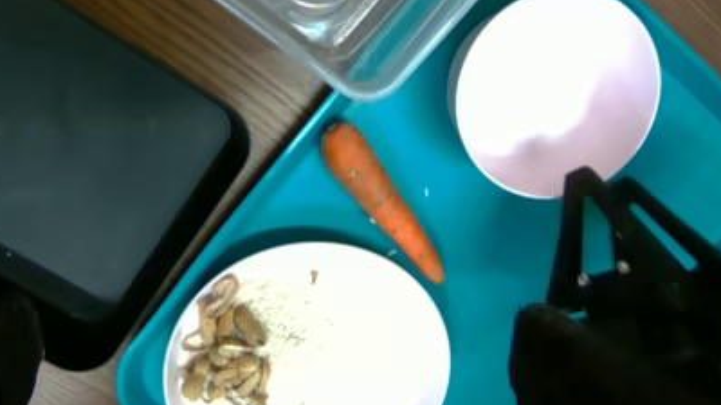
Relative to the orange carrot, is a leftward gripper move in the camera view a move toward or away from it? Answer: Away from
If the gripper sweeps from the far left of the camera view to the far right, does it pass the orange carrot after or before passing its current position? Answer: After
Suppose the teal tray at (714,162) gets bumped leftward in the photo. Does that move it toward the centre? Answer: Yes
